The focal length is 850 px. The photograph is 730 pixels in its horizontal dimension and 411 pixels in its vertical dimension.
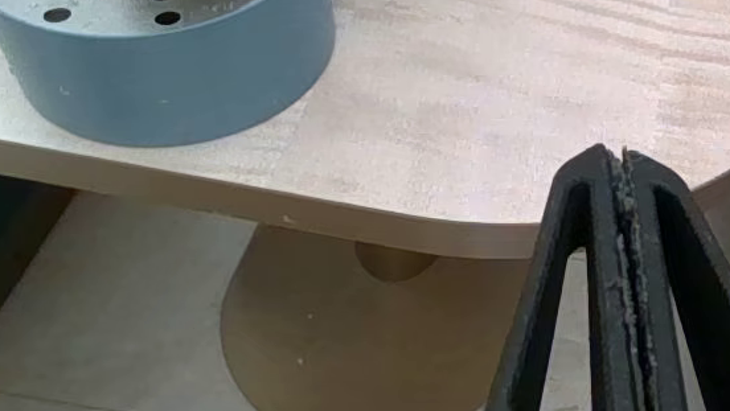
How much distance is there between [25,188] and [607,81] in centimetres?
91.8

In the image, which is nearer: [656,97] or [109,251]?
[656,97]

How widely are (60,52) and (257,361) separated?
2.715 feet

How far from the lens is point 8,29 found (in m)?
0.299

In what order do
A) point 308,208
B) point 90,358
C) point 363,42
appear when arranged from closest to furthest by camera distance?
point 308,208
point 363,42
point 90,358

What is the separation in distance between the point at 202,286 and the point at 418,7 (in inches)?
33.40

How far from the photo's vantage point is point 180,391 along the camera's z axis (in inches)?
42.08

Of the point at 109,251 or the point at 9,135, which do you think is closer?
the point at 9,135

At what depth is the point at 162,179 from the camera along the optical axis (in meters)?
0.319

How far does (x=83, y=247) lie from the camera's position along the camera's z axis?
1221mm

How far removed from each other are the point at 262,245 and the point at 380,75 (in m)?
0.873

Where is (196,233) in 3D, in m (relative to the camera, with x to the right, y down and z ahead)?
(-0.220, 0.038, 1.223)

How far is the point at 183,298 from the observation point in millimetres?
1154

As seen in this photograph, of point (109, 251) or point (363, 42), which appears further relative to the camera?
point (109, 251)

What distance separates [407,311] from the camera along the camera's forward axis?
43.84 inches

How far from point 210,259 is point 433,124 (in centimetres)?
89.9

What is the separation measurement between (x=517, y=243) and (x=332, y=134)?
0.080m

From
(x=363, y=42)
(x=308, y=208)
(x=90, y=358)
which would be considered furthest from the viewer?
(x=90, y=358)

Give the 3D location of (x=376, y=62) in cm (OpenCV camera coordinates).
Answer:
(0.6, -5.7, 34.5)

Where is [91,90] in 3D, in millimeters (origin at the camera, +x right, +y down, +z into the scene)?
(-87, -38, 302)

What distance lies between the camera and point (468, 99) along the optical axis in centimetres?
32.8

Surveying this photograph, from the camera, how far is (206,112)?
313 mm

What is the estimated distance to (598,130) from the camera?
31.3 cm
